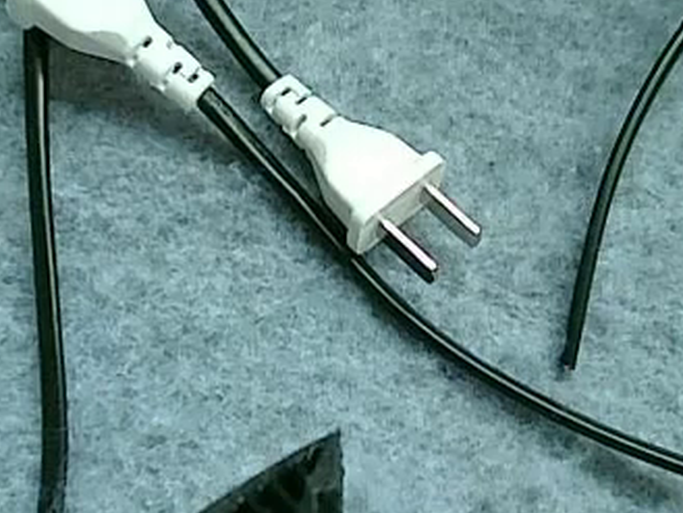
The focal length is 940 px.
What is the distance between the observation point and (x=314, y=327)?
0.189 m

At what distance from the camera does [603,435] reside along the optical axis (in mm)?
178

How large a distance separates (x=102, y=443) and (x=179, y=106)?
0.072 m

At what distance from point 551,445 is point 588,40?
92mm

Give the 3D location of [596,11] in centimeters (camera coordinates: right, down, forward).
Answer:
(5.8, -5.5, 21.4)

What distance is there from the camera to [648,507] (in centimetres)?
17.9

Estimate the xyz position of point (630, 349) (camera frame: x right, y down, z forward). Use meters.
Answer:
(0.059, 0.019, 0.189)

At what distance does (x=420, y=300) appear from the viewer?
191 mm

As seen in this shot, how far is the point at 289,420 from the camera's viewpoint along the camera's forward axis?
0.183 meters

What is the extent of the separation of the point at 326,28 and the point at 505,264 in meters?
0.065

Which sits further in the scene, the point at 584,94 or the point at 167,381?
the point at 584,94

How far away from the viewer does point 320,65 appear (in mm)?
208

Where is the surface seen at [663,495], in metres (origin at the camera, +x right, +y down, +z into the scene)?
(0.064, 0.047, 0.180)

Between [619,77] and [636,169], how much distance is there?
0.022 metres

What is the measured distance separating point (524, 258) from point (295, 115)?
0.056m

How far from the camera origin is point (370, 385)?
0.186 metres

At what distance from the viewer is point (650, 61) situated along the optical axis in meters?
0.211

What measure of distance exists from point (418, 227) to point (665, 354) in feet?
0.189

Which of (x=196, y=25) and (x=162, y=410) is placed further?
(x=196, y=25)

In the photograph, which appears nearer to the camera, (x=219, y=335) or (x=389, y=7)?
(x=219, y=335)

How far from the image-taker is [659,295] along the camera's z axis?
193mm
